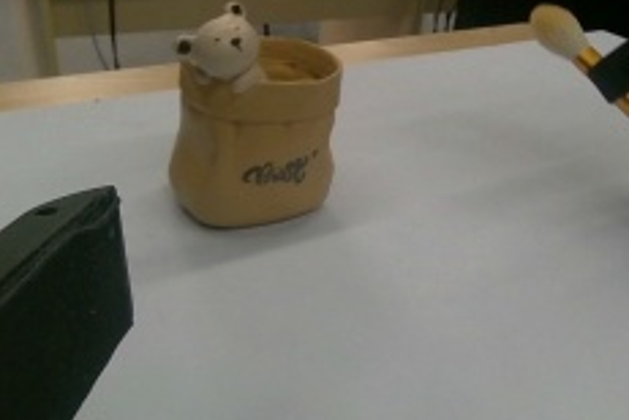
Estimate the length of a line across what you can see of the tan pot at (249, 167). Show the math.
Real span ≈ 9.9 cm
Edge pixels: (247, 225), (262, 40)
Span in pixels = √((262 - 247)² + (225 - 40)²) = 186 px
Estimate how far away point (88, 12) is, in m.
1.482
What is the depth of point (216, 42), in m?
0.241
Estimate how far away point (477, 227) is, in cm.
32.4
